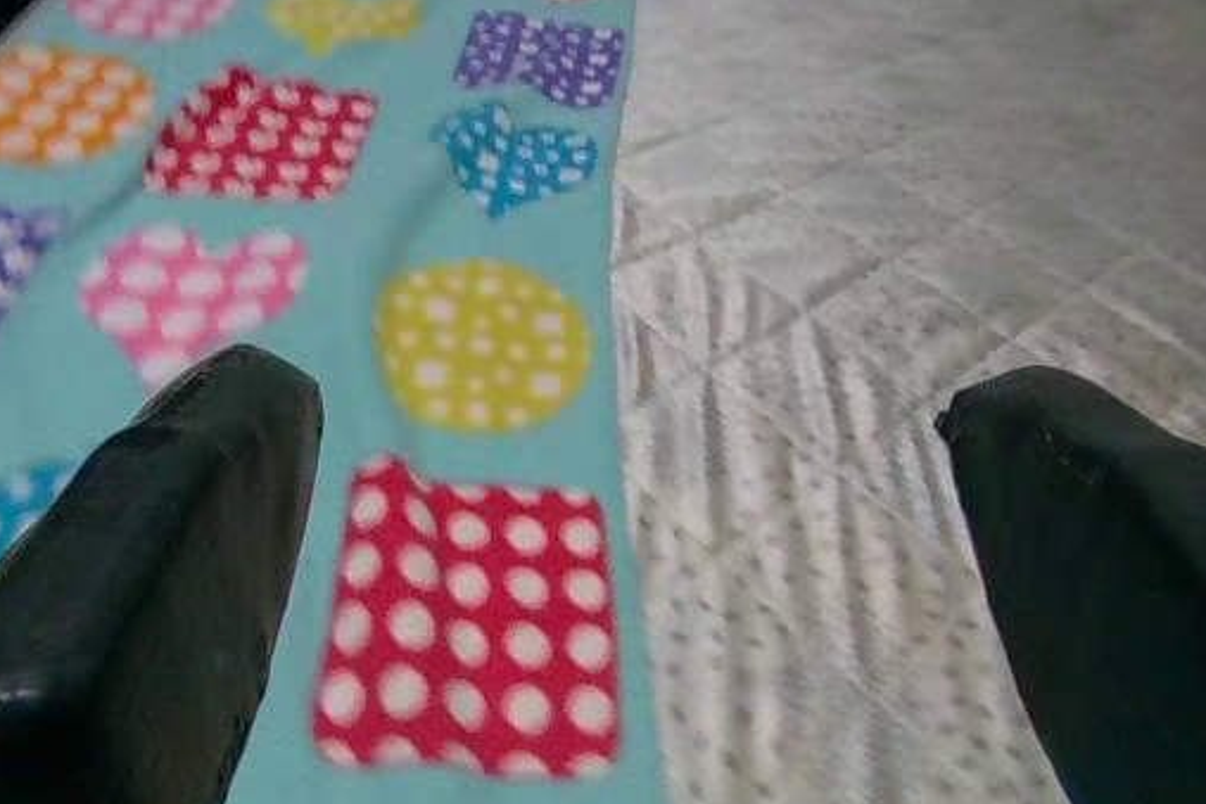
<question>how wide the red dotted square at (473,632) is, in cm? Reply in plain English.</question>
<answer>The breadth of the red dotted square at (473,632) is about 12.8 centimeters.</answer>
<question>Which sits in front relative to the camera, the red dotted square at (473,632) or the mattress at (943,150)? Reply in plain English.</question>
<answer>Of the red dotted square at (473,632) and the mattress at (943,150), the lower depth value goes to the red dotted square.</answer>
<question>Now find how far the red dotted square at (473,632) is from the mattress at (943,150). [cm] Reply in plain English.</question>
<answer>Measured in 3D, the distance from the mattress at (943,150) to the red dotted square at (473,632) is 60.0 centimeters.</answer>
